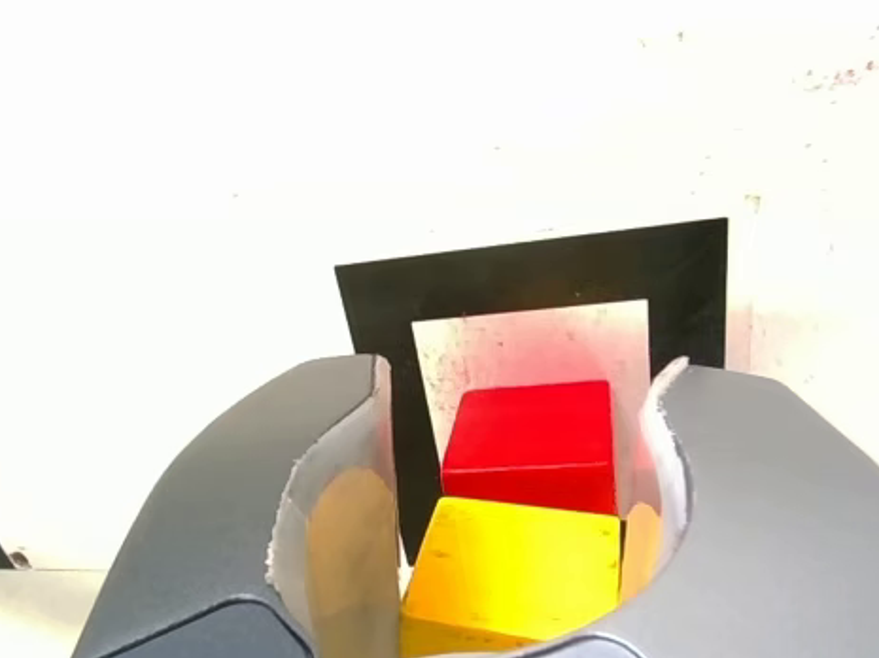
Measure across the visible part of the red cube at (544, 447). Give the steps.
Physical size ~ 4.0 cm
Opposite edges: (447, 447), (613, 447)
Apparent size = 613 - 447 = 166 px
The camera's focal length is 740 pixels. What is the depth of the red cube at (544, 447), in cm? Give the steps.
Depth = focal length * physical size / apparent size = 740 * 4.0 / 166 = 17.8 cm
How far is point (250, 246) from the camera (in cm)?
20.1
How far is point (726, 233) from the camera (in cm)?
17.1
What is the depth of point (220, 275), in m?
0.21
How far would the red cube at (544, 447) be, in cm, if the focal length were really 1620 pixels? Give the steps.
Depth = focal length * physical size / apparent size = 1620 * 4.0 / 166 = 39.0 cm
